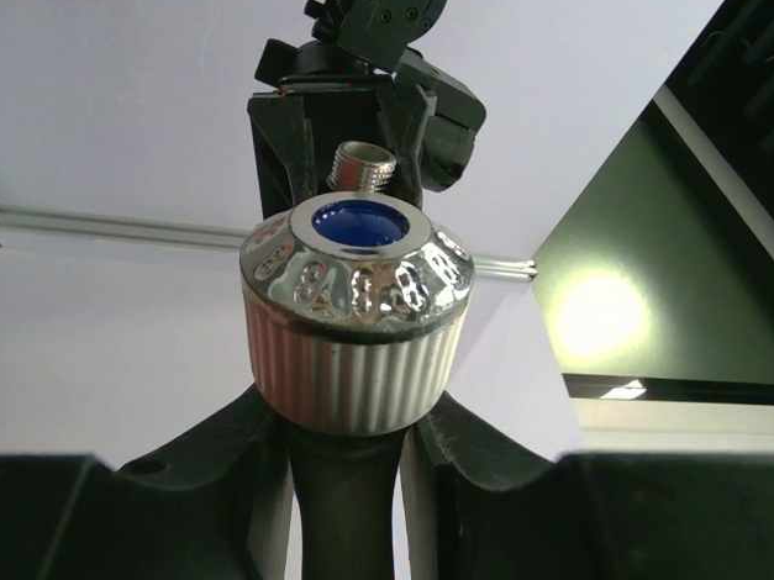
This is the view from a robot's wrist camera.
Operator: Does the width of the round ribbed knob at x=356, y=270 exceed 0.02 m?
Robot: yep
